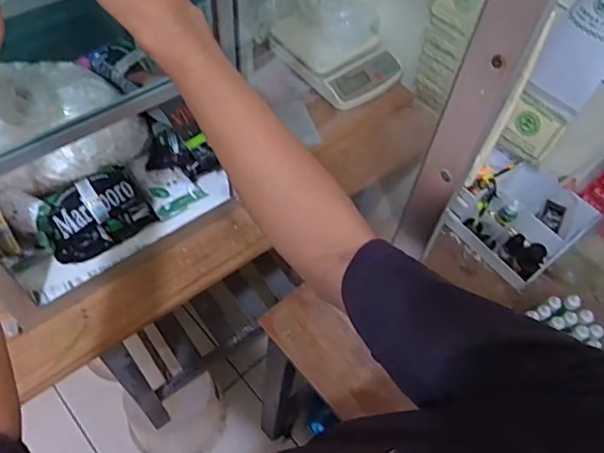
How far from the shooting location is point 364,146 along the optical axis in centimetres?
87.6

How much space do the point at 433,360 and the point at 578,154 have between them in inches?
22.14

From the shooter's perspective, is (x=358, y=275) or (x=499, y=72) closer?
(x=499, y=72)

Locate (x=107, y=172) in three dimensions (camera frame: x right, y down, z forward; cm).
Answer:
(-25.2, -7.0, 67.2)

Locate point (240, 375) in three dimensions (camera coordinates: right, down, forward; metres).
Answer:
(-0.166, 0.398, 1.420)

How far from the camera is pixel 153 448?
51.16 inches

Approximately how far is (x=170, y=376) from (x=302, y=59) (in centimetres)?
67.0

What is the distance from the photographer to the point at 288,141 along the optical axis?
39.3 centimetres

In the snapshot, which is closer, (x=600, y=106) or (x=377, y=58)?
(x=600, y=106)

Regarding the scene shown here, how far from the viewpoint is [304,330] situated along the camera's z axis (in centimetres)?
78.4

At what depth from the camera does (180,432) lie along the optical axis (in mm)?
1295

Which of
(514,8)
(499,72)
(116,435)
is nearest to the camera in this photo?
(514,8)

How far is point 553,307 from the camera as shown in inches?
30.39

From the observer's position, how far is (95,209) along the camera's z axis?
64.3 centimetres

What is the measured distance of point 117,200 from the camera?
2.143 ft

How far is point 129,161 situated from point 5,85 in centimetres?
19.1

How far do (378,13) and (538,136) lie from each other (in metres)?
0.34

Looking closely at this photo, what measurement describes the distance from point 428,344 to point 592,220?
0.60 m

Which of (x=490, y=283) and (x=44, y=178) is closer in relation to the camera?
(x=44, y=178)

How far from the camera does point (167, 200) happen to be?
27.56 inches

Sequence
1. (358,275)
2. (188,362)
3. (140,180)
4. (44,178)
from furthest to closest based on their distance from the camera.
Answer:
(188,362)
(140,180)
(44,178)
(358,275)

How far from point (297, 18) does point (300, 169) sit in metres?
0.60

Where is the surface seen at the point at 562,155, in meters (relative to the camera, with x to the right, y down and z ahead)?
(0.385, -0.105, 0.781)
